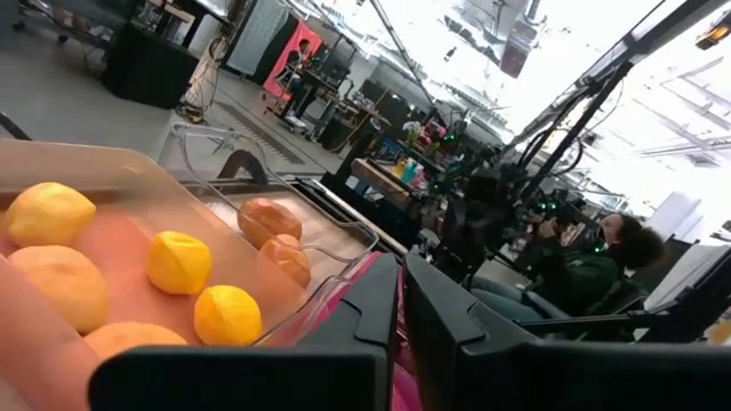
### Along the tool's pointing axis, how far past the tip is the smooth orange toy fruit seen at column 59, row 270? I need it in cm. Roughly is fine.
10 cm.

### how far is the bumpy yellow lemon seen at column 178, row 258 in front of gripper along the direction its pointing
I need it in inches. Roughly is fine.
8 in.

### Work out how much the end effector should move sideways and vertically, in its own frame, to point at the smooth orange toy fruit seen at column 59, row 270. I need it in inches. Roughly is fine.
Left: 8 in; down: 2 in.

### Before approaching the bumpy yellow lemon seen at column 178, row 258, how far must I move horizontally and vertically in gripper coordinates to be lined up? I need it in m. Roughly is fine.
Left: 0.18 m; down: 0.10 m.

